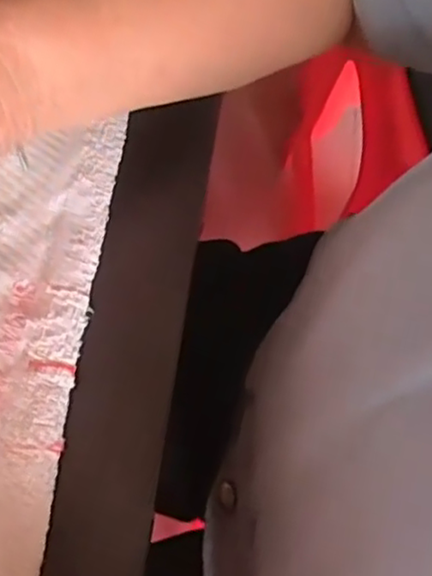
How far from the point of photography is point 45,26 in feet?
0.747

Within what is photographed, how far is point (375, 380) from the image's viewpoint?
26.0cm

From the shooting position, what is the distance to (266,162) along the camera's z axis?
1.135 metres

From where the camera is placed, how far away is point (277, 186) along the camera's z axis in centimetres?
117.1

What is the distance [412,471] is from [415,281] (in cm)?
6.6

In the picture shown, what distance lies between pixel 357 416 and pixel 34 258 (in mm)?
167

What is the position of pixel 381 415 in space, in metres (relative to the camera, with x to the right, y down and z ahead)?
(0.058, 0.044, 0.253)

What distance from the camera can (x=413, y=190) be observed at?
0.276 metres

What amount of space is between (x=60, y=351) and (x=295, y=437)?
0.387 ft

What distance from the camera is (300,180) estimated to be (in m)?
1.165

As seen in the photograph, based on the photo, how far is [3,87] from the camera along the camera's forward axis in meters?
0.219

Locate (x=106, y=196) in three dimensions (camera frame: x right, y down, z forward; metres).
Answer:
(-0.058, -0.049, 0.339)

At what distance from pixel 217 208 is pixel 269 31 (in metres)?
0.903

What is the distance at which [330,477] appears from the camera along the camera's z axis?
0.284m

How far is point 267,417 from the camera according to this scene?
1.258 feet

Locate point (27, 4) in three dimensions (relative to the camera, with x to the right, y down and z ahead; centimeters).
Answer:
(-6.9, -10.4, 22.5)
